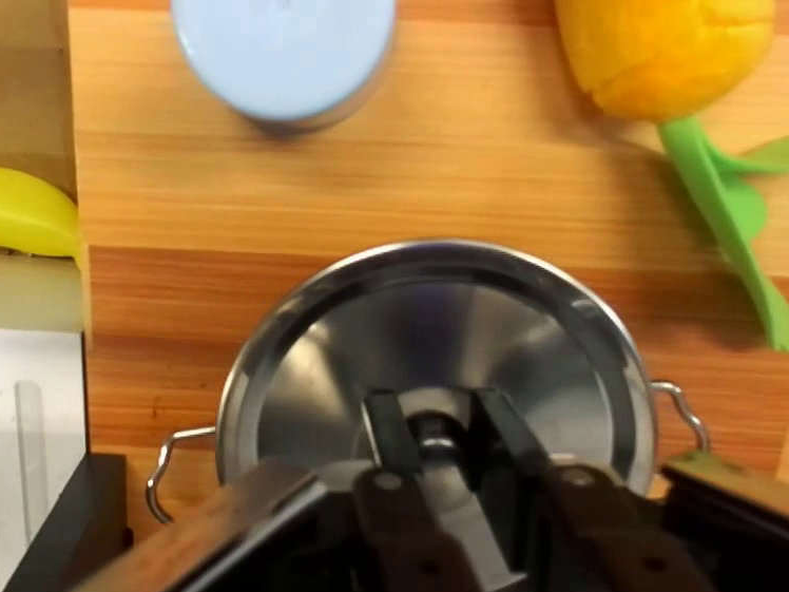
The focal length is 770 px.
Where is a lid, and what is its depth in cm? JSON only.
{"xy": [286, 42], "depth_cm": 13.2}
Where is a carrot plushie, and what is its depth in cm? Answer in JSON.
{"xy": [666, 39], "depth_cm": 15.8}
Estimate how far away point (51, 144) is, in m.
0.293
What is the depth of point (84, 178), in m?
0.208
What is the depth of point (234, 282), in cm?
21.6
